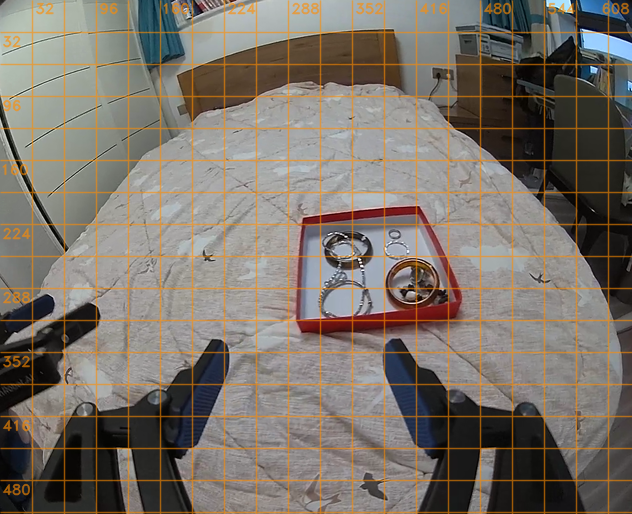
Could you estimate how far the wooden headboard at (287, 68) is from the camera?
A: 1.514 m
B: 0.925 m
A
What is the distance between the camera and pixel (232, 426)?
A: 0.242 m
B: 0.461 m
A
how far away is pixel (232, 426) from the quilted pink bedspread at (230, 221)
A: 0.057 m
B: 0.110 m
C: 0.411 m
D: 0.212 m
C
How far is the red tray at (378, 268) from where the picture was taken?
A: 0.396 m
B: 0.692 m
A
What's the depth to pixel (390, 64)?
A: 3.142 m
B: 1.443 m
B
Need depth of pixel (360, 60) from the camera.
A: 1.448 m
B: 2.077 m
A
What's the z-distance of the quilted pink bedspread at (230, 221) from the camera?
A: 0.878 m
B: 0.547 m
B
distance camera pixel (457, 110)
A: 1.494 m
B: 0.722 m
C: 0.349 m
A
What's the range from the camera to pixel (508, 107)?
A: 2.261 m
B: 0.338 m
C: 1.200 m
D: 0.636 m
C
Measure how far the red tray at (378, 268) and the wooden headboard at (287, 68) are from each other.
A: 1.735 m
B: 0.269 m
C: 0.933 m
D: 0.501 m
A
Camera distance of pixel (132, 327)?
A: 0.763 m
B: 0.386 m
B
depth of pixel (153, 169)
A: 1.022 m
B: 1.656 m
A
